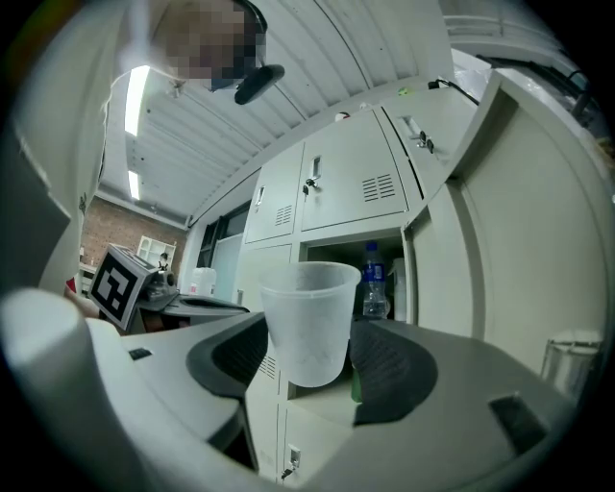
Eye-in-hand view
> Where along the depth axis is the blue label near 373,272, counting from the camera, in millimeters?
~361 mm
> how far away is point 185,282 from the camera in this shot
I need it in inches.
~109.0 in
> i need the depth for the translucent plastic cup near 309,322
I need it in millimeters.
~66 mm
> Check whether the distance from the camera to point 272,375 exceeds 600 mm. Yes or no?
no
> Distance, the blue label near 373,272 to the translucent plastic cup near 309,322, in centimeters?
~34.3 cm
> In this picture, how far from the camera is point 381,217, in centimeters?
~27.4 cm
